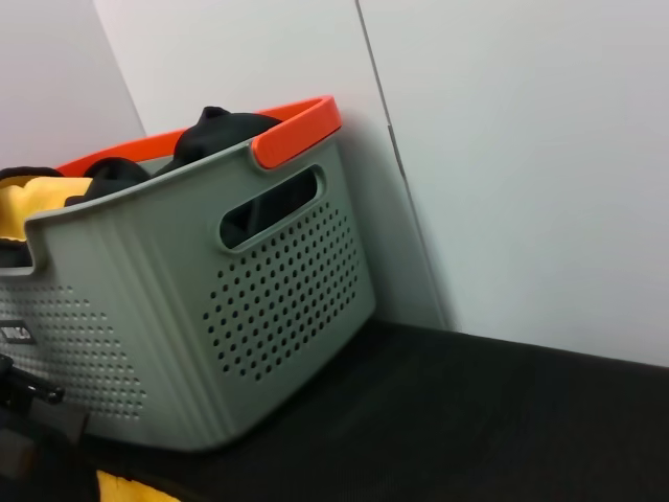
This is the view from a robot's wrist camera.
(1) distance camera pixel (560, 302)
Solution: It's 0.492 metres away.
(2) Distance from camera: which is greater, pixel (261, 62) or pixel (277, 409)?
Solution: Pixel (261, 62), I'd say.
(3) For my depth test, please say which of pixel (408, 261) and pixel (488, 109) is the farther object.
Solution: Pixel (408, 261), I'd say.
(4) distance camera pixel (503, 133)
Solution: Maybe 0.463 metres.
(5) Measure how far pixel (488, 109) and pixel (408, 261) are from each other.
Solution: About 0.171 metres apart.
(6) At what distance from the camera does pixel (58, 369) appear?
Solution: The camera is 0.488 metres from pixel (58, 369).
(7) If I drew a straight line from pixel (503, 133) to pixel (261, 62), how long would it be?
Solution: Roughly 0.264 metres.
(8) I want to know how far pixel (277, 409) is from pixel (560, 302).
Solution: Somewhere around 0.233 metres.
